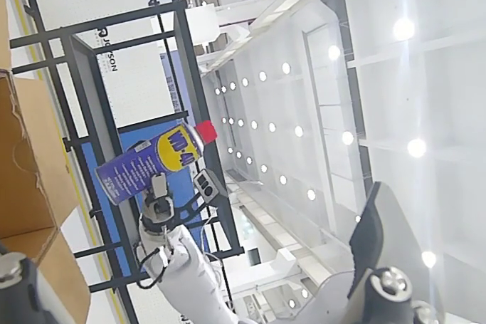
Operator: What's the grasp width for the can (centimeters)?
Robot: About 5.4 cm
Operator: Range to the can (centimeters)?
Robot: About 51.2 cm
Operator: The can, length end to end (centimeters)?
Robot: About 19.5 cm
